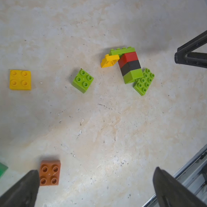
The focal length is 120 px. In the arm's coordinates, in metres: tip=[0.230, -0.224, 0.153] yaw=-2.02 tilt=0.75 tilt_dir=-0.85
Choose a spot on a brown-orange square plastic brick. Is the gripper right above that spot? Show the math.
Brown-orange square plastic brick: pixel (50, 173)
Spot straight below the gripper: (67, 149)
Error right in the picture ≈ -0.028 m
Error up in the picture ≈ -0.029 m
Picture right, in the arm's axes = (cos(yaw), sin(yaw)) = (cos(-2.02), sin(-2.02)) = (-0.434, -0.901)
Picture up, in the arm's axes = (-sin(yaw), cos(yaw)) = (0.901, -0.434)
Move = error right × picture right + error up × picture up = -0.028 × (-0.434, -0.901) + (-0.029) × (0.901, -0.434) = (-0.014, 0.038) m
Target = tip + move = (0.230, -0.224) + (-0.014, 0.038) = (0.216, -0.186) m
Distance to move = √((-0.014)² + 0.038²) = 0.040 m
Lined up (within 0.02 m)? 0.040 ≥ 0.02, so no
